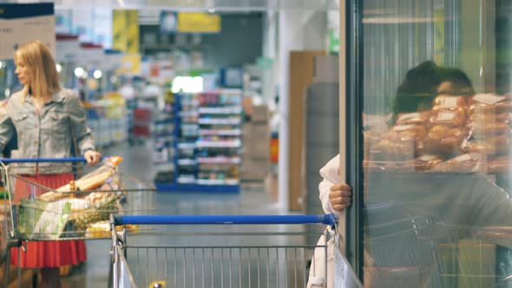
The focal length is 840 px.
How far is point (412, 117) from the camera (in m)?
2.875
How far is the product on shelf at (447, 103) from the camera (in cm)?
258.8
